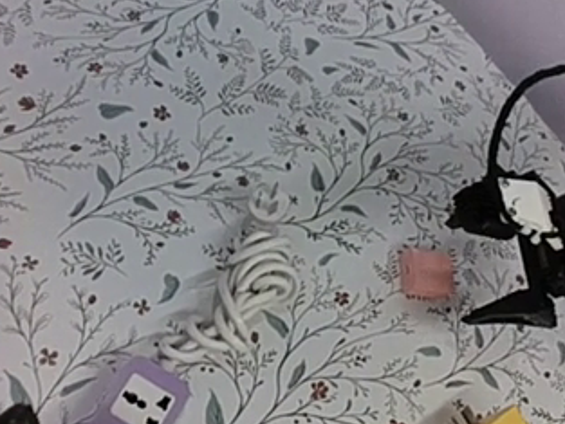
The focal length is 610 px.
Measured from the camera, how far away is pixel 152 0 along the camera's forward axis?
0.637 metres

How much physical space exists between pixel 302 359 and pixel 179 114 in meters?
0.253

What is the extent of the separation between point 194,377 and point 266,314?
0.084 meters

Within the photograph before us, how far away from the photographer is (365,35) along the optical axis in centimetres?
74.2

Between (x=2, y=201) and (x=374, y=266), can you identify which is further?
(x=374, y=266)

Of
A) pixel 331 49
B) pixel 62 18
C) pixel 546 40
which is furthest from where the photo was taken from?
pixel 546 40

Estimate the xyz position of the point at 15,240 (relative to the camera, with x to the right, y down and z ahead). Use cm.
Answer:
(-20.8, 2.6, 45.2)

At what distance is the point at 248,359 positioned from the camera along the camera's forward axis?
1.556 ft

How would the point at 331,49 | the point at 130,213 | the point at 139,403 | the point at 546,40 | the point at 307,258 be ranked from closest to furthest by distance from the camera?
the point at 139,403 < the point at 130,213 < the point at 307,258 < the point at 331,49 < the point at 546,40

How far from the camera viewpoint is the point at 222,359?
468 millimetres

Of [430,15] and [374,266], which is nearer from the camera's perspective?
[374,266]

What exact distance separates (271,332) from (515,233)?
206 mm

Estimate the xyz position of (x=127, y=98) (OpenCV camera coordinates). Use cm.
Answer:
(-14.7, -10.5, 56.1)

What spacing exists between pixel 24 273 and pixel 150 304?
101 mm

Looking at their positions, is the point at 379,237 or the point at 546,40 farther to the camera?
the point at 546,40

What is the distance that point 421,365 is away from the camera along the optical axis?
0.526m

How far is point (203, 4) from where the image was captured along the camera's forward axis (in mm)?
664

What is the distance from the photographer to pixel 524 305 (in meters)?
0.455

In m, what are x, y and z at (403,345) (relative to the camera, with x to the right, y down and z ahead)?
(0.105, 0.119, 0.530)

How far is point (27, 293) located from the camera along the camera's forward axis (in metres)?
0.436

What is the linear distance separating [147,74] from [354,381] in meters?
0.345

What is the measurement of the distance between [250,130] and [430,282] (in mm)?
224

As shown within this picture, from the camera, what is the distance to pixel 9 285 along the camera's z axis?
0.432 m
